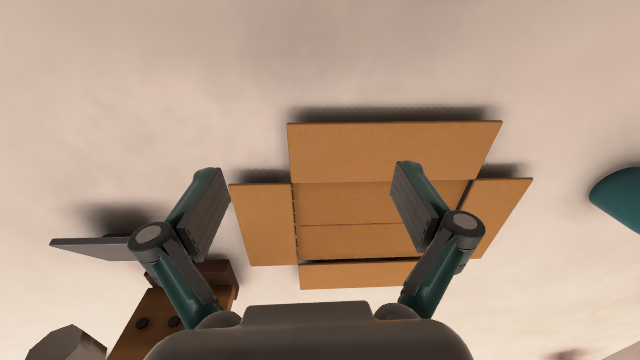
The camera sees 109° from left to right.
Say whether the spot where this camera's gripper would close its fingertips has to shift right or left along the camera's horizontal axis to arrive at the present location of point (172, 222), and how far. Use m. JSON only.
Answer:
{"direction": "left", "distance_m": 0.055}

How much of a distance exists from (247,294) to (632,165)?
502 millimetres

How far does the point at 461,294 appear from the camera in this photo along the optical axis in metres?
0.39

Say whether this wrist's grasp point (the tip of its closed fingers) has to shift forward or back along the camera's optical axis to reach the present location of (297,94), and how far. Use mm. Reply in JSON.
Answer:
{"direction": "forward", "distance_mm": 53}

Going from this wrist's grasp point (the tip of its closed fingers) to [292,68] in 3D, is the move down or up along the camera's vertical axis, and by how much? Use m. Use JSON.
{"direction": "up", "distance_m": 0.086}

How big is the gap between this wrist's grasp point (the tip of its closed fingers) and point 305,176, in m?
0.08

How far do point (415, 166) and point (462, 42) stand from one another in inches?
4.76

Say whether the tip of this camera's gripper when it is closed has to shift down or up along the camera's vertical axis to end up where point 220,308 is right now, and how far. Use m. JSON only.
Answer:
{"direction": "down", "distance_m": 0.044}

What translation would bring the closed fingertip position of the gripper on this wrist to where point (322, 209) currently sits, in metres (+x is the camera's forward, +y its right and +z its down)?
(0.114, 0.008, 0.031)

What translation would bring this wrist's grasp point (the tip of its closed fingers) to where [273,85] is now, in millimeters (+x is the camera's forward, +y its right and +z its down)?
(49, -31, -75)

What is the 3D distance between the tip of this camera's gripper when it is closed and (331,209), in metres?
0.12

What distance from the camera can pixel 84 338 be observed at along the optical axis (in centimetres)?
15.0

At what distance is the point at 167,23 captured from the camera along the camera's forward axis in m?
0.16

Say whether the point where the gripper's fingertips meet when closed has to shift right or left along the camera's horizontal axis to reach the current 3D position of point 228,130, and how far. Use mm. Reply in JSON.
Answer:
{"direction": "left", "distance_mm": 75}

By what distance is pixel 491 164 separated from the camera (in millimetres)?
239

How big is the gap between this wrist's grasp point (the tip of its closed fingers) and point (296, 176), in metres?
0.08

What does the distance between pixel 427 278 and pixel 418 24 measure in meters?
0.17

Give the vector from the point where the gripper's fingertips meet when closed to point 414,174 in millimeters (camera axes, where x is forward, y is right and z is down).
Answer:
(-19, 53, -3)

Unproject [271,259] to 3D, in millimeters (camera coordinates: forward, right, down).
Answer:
(287, -60, 98)

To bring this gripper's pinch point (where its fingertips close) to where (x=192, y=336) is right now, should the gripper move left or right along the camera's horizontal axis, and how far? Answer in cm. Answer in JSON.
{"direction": "left", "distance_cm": 2.2}
